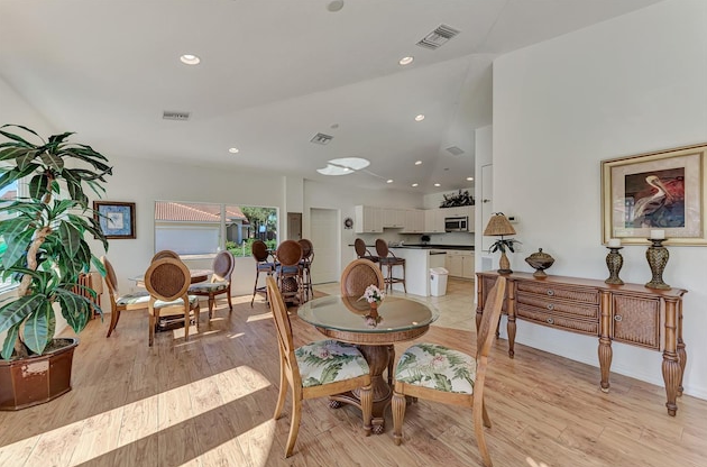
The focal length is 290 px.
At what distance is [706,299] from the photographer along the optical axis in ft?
7.51

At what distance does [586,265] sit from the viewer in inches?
113

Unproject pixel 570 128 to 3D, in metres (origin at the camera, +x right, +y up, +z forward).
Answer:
(2.19, 1.06, 2.98)

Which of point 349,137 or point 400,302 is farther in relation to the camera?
point 349,137

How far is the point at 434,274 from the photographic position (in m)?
6.00

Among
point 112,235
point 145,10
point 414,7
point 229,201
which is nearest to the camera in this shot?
point 145,10

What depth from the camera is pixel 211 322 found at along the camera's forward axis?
4.30 meters

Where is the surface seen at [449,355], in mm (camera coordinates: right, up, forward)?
(622, -792, 1915)

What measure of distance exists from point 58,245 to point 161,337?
1.93 m

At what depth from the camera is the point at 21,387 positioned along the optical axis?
2.14 m

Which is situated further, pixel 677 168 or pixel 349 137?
pixel 349 137

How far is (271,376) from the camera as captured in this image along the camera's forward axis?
265 centimetres

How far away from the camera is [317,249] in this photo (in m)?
7.71

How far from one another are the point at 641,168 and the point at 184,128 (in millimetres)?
5335

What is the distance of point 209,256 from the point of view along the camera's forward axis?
5.87 m

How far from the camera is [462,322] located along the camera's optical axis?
4.23m

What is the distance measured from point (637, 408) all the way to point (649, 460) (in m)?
0.66

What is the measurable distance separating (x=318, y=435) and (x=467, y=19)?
3595 mm

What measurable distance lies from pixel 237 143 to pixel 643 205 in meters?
5.18

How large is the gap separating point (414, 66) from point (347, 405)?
3680mm

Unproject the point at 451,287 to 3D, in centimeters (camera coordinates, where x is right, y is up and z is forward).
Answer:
(232, -129, 698)

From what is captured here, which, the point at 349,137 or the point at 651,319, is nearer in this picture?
the point at 651,319

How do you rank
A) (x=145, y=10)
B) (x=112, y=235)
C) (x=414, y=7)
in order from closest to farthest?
(x=145, y=10), (x=414, y=7), (x=112, y=235)
